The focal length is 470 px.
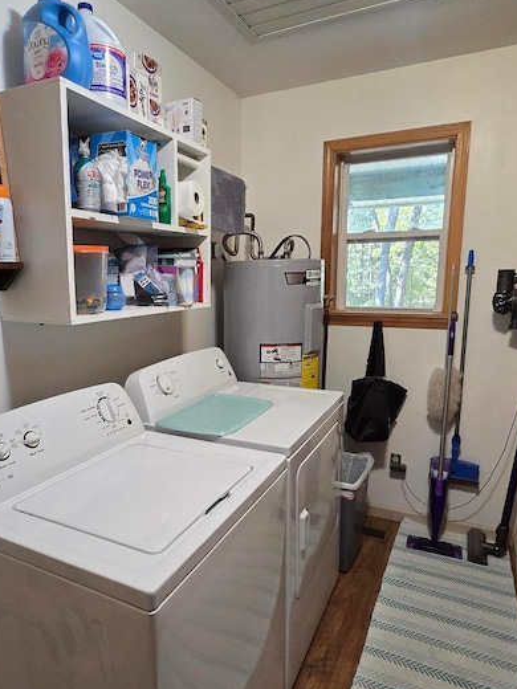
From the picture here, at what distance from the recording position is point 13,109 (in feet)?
4.01

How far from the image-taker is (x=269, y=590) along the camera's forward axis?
1.29m

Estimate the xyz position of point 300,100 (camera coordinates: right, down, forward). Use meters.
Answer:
(0.22, -1.37, 2.69)

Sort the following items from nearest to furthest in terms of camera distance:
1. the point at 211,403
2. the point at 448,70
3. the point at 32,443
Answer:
the point at 32,443 < the point at 211,403 < the point at 448,70

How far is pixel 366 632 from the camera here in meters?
1.92

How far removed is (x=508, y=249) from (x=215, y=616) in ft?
7.28

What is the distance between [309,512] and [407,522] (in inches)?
56.1

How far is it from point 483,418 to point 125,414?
1958mm

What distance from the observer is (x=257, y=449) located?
1.42 meters

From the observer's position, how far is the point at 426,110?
8.15ft

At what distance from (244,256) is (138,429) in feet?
5.32

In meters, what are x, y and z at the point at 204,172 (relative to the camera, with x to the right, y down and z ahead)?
(-0.22, -0.69, 1.87)

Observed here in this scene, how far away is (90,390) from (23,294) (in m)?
0.34

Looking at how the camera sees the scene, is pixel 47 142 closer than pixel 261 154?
Yes

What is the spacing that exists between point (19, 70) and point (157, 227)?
1.99ft

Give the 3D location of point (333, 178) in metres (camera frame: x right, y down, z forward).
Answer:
(0.40, -0.93, 2.69)

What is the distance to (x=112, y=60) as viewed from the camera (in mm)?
1320

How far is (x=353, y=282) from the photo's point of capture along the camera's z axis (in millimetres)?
2851

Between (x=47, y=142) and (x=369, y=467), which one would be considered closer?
(x=47, y=142)

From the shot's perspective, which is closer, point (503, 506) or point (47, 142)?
point (47, 142)

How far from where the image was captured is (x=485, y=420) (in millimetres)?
2569

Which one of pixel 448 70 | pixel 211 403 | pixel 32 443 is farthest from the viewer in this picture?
pixel 448 70

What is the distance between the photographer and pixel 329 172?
105 inches
